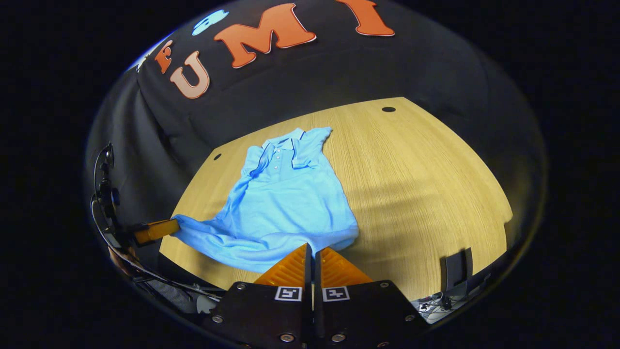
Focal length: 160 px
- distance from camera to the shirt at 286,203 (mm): 312
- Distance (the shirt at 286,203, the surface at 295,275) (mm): 229
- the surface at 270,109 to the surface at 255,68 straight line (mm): 239
